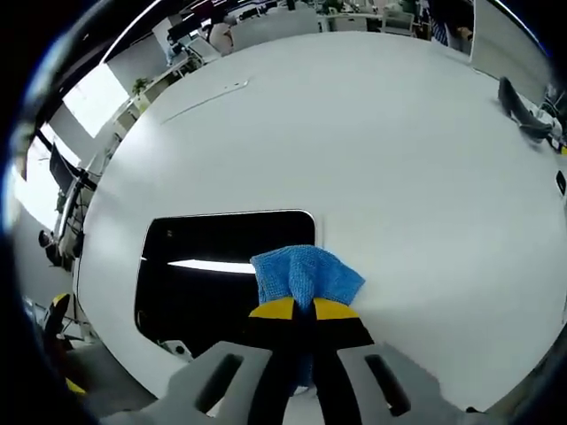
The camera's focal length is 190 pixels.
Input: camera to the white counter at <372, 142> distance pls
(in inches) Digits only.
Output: 7.4
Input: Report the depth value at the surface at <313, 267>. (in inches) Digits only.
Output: 4.6
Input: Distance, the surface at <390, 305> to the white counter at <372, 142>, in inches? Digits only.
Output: 6.7
